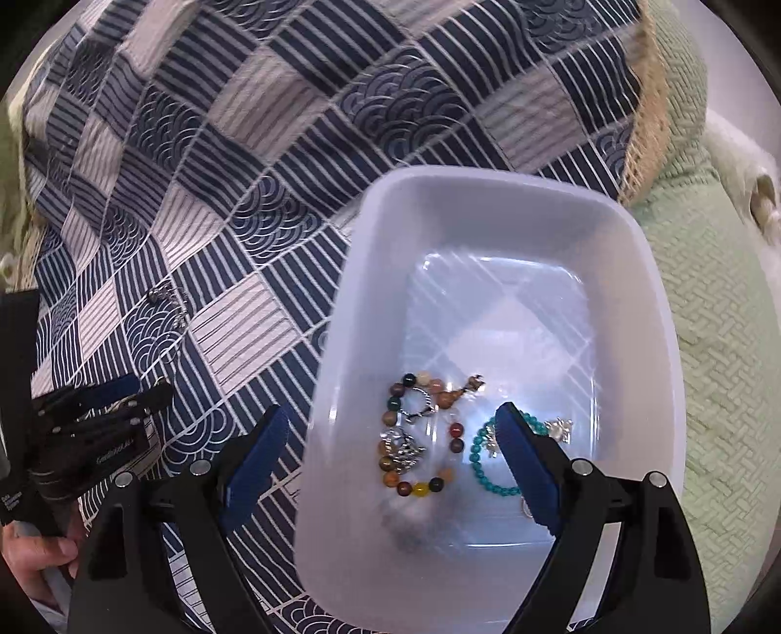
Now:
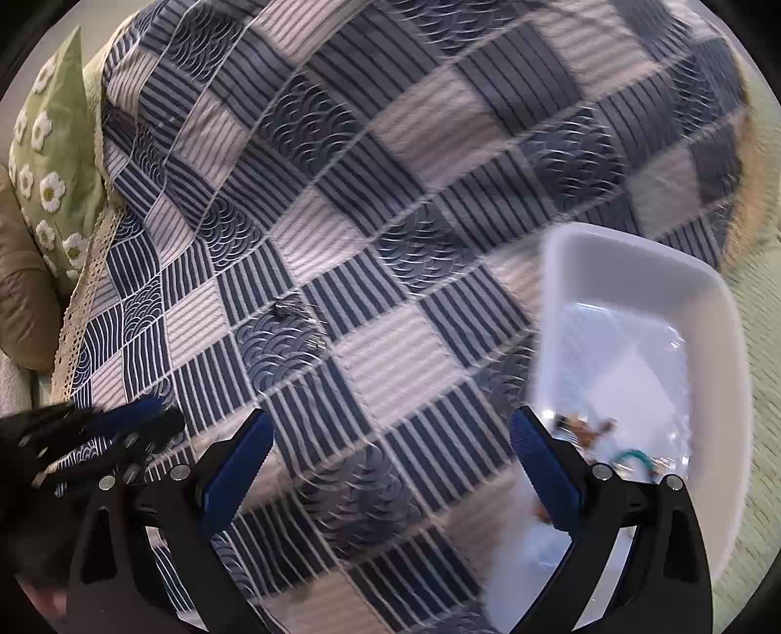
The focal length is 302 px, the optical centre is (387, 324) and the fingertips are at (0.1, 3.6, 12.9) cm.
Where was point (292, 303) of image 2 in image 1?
[162, 289]
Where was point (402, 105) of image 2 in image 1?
[229, 91]
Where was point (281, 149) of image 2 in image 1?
[146, 153]
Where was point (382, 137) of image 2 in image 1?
[218, 125]
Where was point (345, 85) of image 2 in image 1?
[184, 86]
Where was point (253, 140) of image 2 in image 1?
[126, 149]
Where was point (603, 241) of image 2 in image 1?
[444, 180]
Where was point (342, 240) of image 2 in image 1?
[205, 225]
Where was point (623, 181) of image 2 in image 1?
[463, 114]
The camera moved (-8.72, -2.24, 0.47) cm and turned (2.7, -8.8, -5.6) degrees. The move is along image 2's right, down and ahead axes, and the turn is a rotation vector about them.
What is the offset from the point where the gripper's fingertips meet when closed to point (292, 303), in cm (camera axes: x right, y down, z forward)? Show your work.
Same point in image 1: (162, 289)
Lens distortion: too large to triangulate
Depth ≈ 25.2 cm
Right of the camera ≈ -8.3 cm
Down from the camera ≈ -1.8 cm
Offset = (right, down, depth) − fingertips = (-8.3, -1.8, 25.2) − (0.1, 3.6, 12.9) = (-8.4, -5.4, 12.3) cm
Between the fingers? no
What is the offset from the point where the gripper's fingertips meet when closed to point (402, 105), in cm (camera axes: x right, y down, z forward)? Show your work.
Same point in image 1: (229, 91)
Lens distortion: too large to triangulate
Depth ≈ 17.0 cm
Right of the camera ≈ 1.0 cm
Down from the camera ≈ -15.4 cm
Offset = (right, down, depth) − fingertips = (1.0, -15.4, 17.0) − (0.1, 3.6, 12.9) = (0.9, -19.0, 4.1) cm
Between the fingers? no
